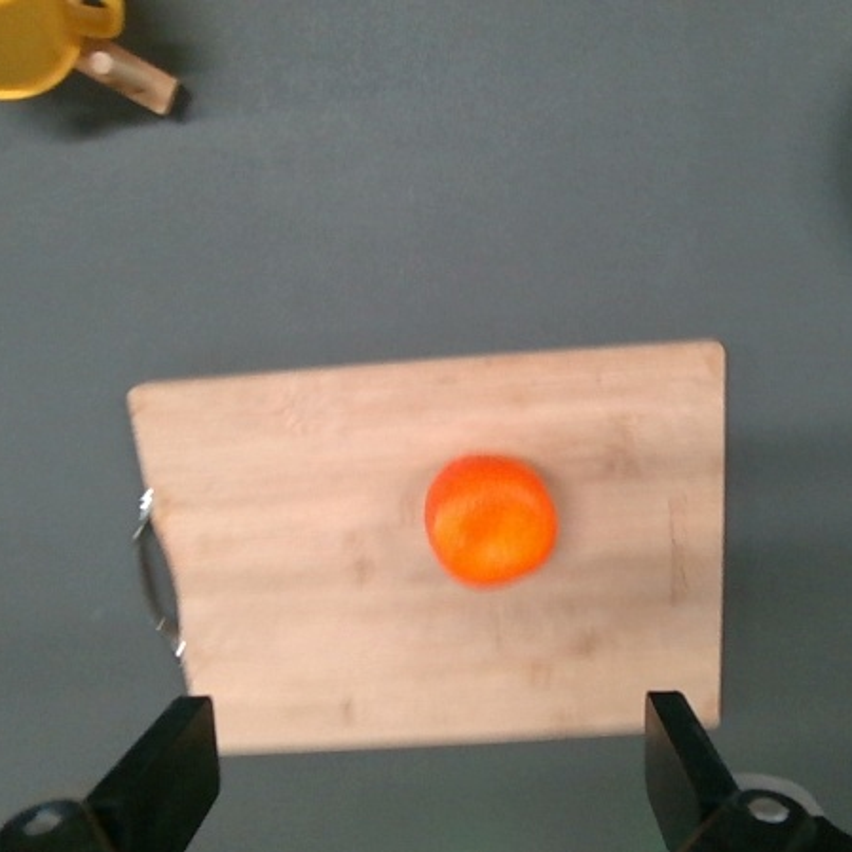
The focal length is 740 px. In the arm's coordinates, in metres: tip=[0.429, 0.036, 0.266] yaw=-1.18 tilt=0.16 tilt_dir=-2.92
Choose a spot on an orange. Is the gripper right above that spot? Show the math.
Orange: at (488, 511)
Spot straight below the gripper: (471, 479)
Gap right in the image ≈ 0.009 m
Gap up in the image ≈ -0.012 m
Image right, in the arm's axes = (cos(yaw), sin(yaw)) = (cos(-1.18), sin(-1.18)) = (0.381, -0.925)
Image up, in the arm's axes = (-sin(yaw), cos(yaw)) = (0.925, 0.381)
Move = gap right × image right + gap up × image up = 0.009 × (0.381, -0.925) + (-0.012) × (0.925, 0.381) = (-0.008, -0.013) m
Target = tip + move = (0.429, 0.036) + (-0.008, -0.013) = (0.421, 0.023) m
Length of the move = √((-0.008)² + (-0.013)²) = 0.015 m
Lined up (within 0.02 m)? 0.015 < 0.02, so yes
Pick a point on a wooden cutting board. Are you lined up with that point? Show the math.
Wooden cutting board: at (333, 640)
Spot straight below the gripper: (471, 479)
Gap right in the image ≈ -0.089 m
Gap up in the image ≈ -0.111 m
Image right, in the arm's axes = (cos(yaw), sin(yaw)) = (cos(-1.18), sin(-1.18)) = (0.381, -0.925)
Image up, in the arm's axes = (-sin(yaw), cos(yaw)) = (0.925, 0.381)
Move = gap right × image right + gap up × image up = -0.089 × (0.381, -0.925) + (-0.111) × (0.925, 0.381) = (-0.137, 0.040) m
Target = tip + move = (0.429, 0.036) + (-0.137, 0.040) = (0.292, 0.076) m
Length of the move = √((-0.137)² + 0.040²) = 0.143 m
Lined up (within 0.02 m)? 0.143 ≥ 0.02, so no
